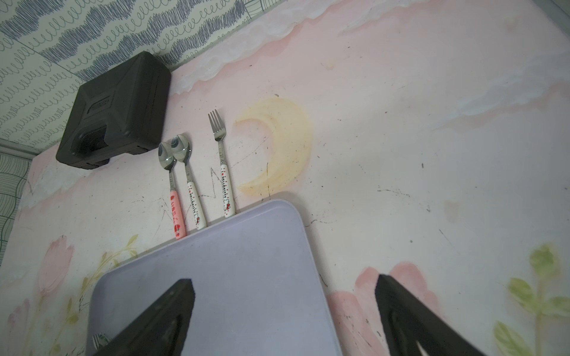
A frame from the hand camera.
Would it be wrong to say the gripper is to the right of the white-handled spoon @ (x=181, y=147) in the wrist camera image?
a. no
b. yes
a
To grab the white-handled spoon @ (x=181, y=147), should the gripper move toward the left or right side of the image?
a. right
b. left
b
